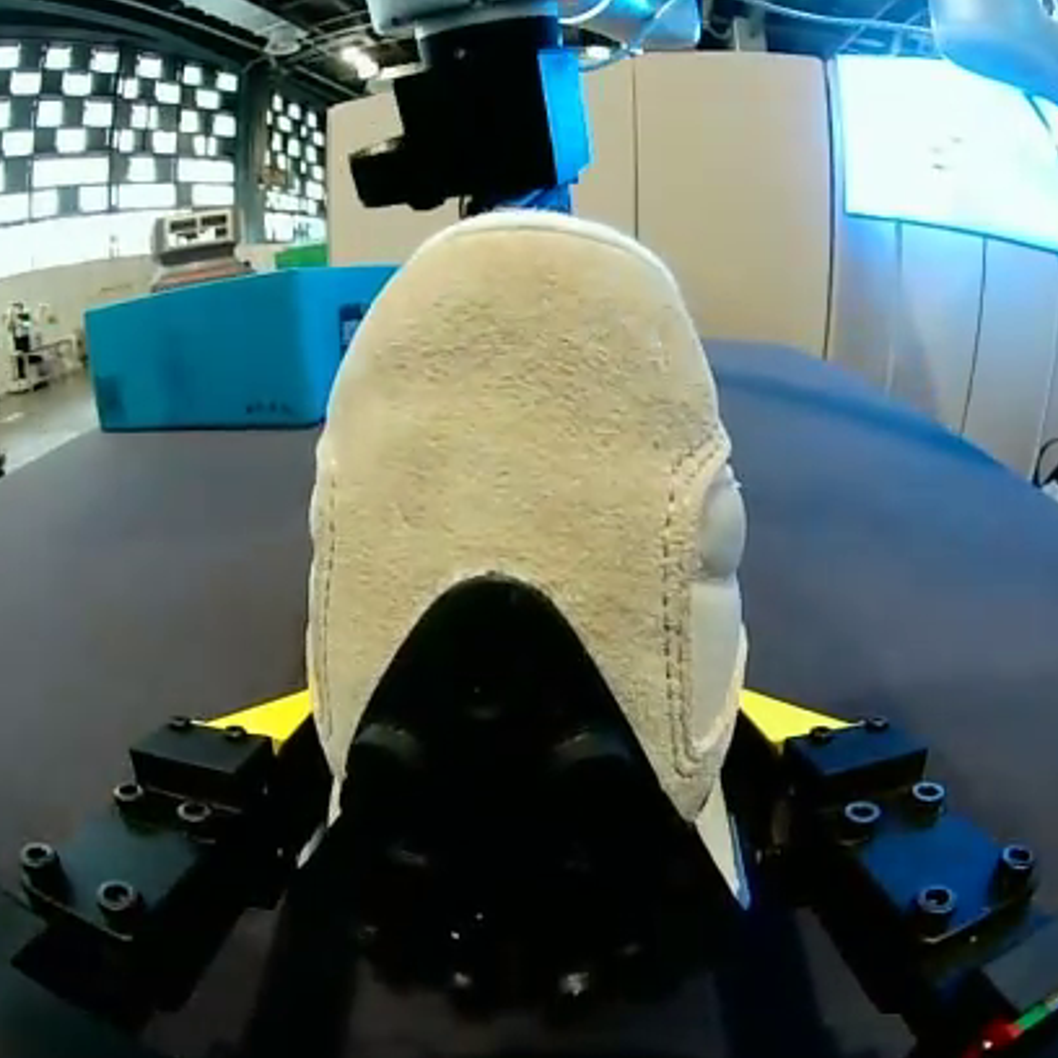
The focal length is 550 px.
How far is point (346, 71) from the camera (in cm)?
484.9
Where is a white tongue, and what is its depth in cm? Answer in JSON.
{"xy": [522, 429], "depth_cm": 8.3}
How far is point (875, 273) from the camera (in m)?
1.755
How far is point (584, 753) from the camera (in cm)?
6.6
